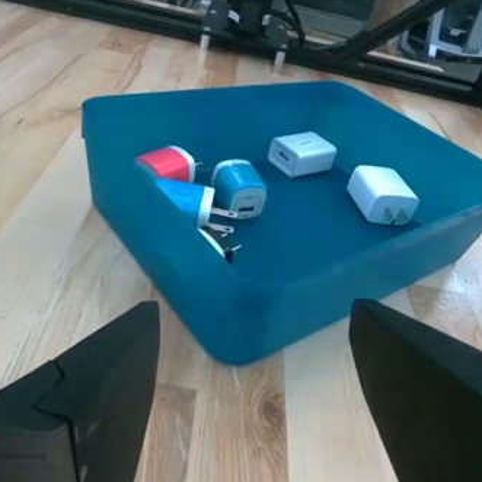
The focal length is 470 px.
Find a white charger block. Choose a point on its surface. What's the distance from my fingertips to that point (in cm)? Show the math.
Where the fingertips would meet: pixel (262, 321), depth: about 11.0 cm
White charger block: pixel (385, 198), depth: about 36.0 cm
Ahead = object depth - fingertip depth = 36.0 - 11.0 = 25.0 cm
Right of the fingertips: about 11.7 cm
Down from the fingertips: about -5.0 cm
Distance = sqrt(ahead^2 + right^2 + down^2) = sqrt(25.0^2 + 11.7^2 + (-5.0)^2) = 28.1 cm
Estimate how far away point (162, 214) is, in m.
0.238
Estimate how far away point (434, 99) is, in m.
0.685
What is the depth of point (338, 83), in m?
0.422
